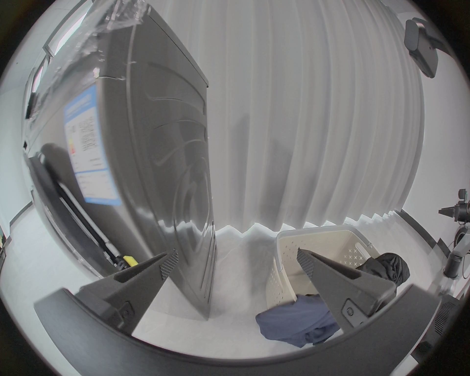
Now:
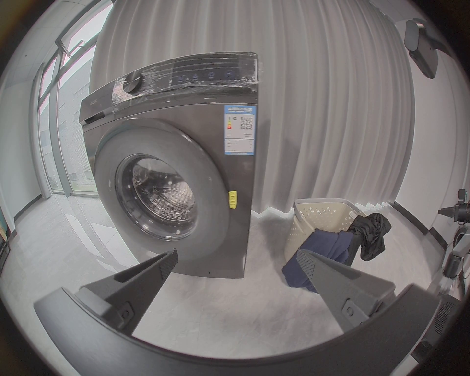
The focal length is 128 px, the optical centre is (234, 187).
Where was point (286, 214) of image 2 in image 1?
[275, 231]
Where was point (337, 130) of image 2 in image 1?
[342, 127]
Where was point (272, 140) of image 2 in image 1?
[254, 142]
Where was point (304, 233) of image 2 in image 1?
[283, 291]
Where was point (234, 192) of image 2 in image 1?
[131, 258]
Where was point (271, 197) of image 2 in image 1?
[257, 212]
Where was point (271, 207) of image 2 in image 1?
[258, 224]
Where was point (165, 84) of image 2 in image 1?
out of view
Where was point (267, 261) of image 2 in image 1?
[242, 299]
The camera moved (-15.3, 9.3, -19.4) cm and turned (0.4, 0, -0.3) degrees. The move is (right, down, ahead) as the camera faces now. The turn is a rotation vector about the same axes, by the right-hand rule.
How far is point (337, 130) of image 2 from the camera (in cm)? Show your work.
In image 1: (342, 127)
Lens distortion: too large to triangulate
Estimated depth ≈ 75.7 cm
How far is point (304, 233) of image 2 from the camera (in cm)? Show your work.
In image 1: (283, 291)
Lens distortion: too large to triangulate
Estimated depth ≈ 46.0 cm
